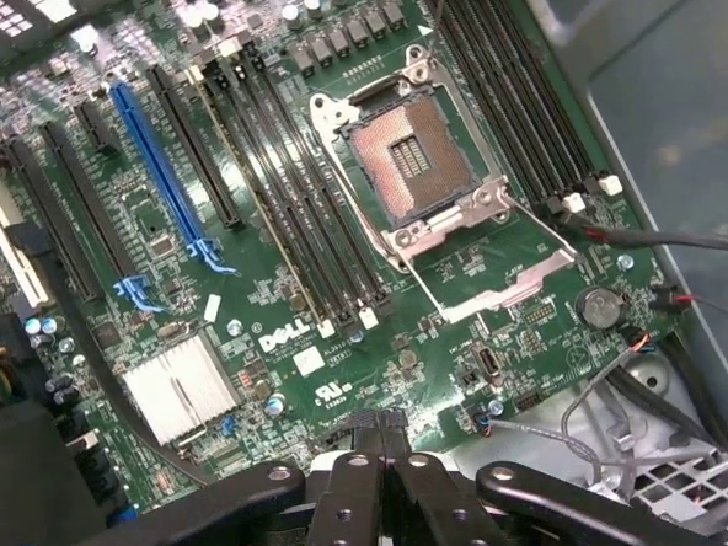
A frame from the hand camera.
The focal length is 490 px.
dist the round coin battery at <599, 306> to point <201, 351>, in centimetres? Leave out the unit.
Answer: 20.4
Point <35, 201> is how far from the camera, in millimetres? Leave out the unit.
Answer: 238
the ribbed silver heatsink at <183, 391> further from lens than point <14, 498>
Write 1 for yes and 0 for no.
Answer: 1
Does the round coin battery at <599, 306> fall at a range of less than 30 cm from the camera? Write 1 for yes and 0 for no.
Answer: 1
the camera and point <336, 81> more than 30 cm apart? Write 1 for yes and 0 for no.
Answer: 0
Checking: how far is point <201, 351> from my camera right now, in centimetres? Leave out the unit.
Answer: 23.9
